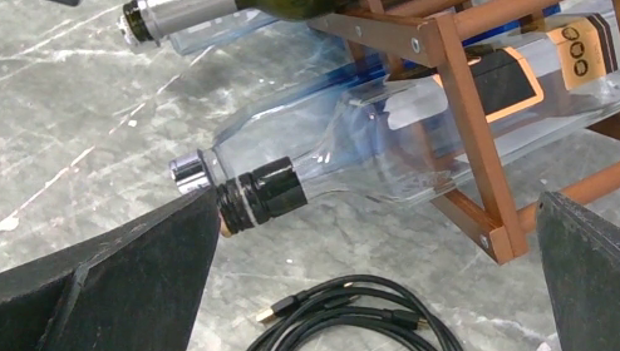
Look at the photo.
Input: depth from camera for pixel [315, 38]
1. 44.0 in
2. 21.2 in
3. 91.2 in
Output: 2. 21.2 in
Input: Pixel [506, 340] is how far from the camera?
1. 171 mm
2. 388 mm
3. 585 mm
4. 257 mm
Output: 2. 388 mm
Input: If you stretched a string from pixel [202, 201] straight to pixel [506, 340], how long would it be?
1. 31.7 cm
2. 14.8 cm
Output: 1. 31.7 cm
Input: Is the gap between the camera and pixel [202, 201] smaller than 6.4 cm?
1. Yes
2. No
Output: 2. No
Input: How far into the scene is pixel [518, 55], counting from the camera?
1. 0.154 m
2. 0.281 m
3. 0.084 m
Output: 2. 0.281 m
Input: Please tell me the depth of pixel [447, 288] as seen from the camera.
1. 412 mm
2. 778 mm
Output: 1. 412 mm
